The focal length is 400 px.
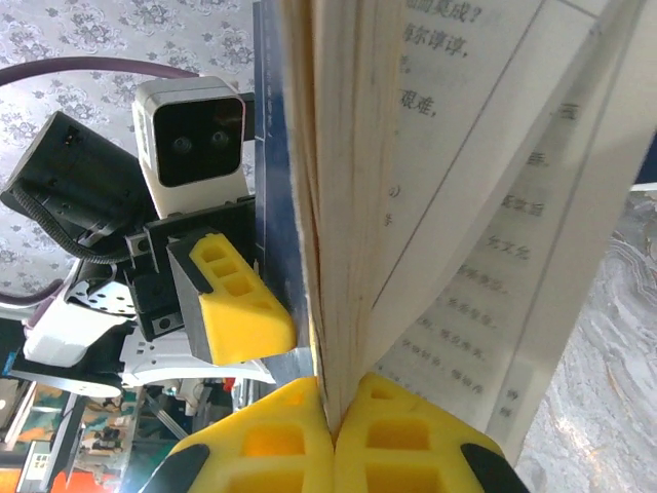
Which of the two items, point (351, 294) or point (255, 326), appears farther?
point (255, 326)

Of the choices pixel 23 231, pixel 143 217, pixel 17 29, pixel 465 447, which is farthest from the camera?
pixel 23 231

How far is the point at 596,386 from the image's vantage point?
30.8cm

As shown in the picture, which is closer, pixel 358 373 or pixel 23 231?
pixel 358 373

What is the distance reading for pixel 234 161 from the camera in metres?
0.203

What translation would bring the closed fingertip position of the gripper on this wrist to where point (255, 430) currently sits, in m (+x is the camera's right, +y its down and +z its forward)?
(-0.014, -0.003, -0.023)

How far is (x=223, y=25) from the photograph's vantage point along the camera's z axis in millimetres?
586

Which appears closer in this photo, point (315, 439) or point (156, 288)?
point (315, 439)

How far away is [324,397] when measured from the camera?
0.248ft

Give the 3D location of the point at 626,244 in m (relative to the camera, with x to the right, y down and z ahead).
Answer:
(0.236, -0.002, 0.316)

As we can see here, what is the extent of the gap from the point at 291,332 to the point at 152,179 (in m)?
0.102

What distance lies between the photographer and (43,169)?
21.2 cm

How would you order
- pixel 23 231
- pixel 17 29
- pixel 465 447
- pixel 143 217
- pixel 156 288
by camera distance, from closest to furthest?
pixel 465 447
pixel 156 288
pixel 143 217
pixel 17 29
pixel 23 231

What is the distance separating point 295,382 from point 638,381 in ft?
1.019

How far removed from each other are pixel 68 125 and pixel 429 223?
0.217m

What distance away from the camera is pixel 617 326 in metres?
0.306

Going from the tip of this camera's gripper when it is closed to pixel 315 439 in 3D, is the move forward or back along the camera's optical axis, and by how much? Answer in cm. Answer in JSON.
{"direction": "back", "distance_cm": 2.8}

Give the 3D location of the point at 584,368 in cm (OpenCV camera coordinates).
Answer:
(20.5, 9.8, 32.0)

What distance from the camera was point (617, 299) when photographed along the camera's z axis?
311 millimetres

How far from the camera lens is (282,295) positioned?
0.531ft

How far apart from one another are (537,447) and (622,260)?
17.0 cm

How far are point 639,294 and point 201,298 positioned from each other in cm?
31.8

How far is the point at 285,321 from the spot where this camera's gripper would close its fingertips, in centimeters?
6.3

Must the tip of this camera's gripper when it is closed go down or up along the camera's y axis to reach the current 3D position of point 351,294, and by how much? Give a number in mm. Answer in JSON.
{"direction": "up", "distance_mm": 27}

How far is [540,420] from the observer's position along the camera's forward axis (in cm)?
34.1

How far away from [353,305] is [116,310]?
0.293 m

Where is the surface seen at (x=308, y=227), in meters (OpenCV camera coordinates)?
(-0.003, -0.003, 0.065)
